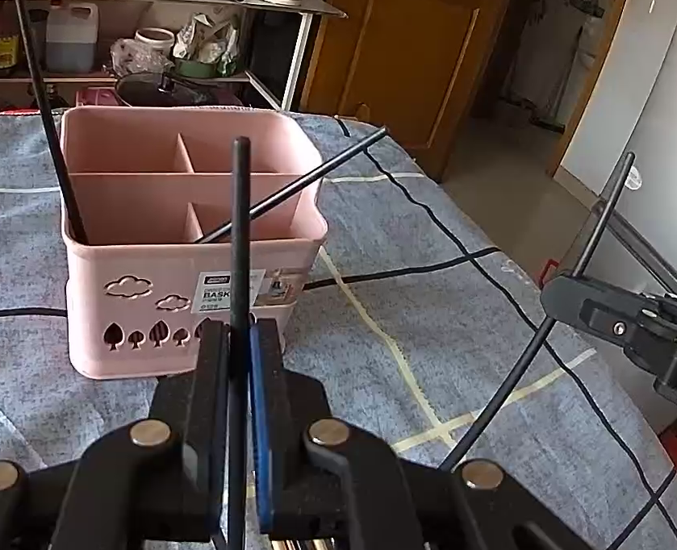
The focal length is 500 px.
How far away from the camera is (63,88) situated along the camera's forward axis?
1268 mm

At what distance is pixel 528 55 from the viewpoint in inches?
127.18

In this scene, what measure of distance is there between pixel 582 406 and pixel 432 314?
0.163 meters

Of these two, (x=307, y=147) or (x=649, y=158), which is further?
(x=649, y=158)

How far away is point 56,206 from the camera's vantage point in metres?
0.362

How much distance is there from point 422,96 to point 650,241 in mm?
1116

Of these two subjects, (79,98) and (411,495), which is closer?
(411,495)

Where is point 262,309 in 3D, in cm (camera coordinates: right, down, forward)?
(-4.6, 2.1, 30.0)

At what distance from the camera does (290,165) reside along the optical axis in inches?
12.11

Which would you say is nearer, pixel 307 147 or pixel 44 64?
pixel 307 147

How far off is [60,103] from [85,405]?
4.589 ft

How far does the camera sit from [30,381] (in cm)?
25.5

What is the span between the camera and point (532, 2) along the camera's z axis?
2.901 metres

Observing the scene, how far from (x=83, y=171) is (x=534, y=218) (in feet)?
7.738

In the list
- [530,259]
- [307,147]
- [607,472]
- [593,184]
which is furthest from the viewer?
[593,184]

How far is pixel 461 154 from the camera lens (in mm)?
2618

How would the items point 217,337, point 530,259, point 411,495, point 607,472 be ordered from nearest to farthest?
point 411,495 < point 217,337 < point 607,472 < point 530,259

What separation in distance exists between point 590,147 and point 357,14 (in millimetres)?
1879

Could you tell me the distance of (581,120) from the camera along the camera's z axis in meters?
2.600

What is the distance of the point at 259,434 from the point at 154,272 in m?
0.180

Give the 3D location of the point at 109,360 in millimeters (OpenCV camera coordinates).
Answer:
(-136, 55, 277)

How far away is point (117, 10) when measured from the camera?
1.271 meters

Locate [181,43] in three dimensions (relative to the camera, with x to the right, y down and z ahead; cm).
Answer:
(-46.5, -71.1, 135.0)
